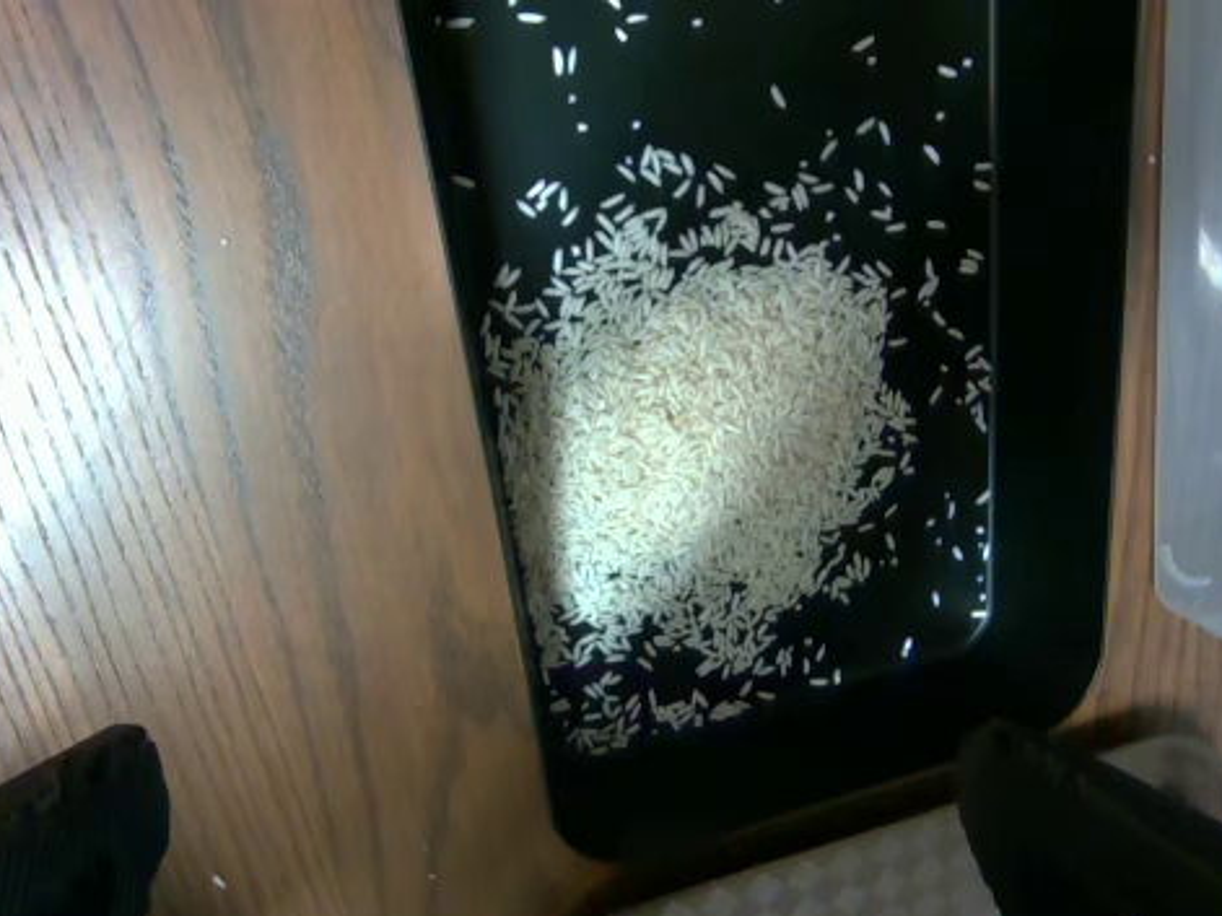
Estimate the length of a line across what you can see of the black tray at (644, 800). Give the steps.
True span ≈ 19.1 cm
Edge pixels: (483, 429), (1111, 429)
Span in pixels = 1111 - 483 = 628 px
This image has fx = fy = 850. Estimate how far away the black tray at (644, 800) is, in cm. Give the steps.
Distance = focal length * true span / span in pixels = 850 * 19.1 / 628 = 25.9 cm
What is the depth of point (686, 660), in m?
0.283
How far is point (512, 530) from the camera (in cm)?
25.5
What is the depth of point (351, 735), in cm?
26.6
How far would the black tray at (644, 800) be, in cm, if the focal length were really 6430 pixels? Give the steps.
Distance = focal length * true span / span in pixels = 6430 * 19.1 / 628 = 195.6 cm
